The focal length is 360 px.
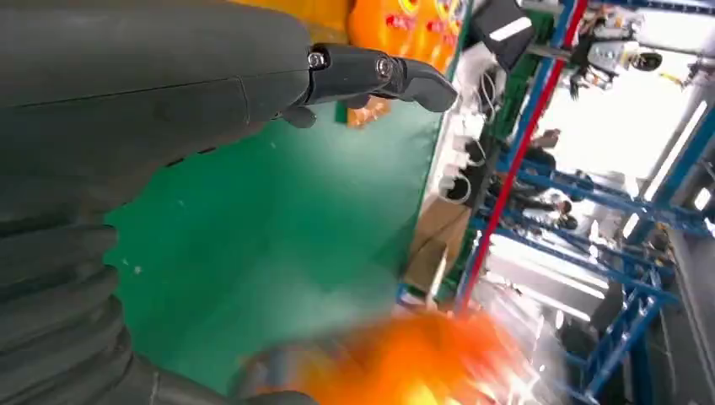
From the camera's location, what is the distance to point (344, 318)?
84.9 centimetres

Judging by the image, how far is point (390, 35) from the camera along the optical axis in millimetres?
438

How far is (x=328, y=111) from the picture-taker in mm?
492

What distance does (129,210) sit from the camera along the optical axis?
0.984 ft

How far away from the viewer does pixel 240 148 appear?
38.1 centimetres
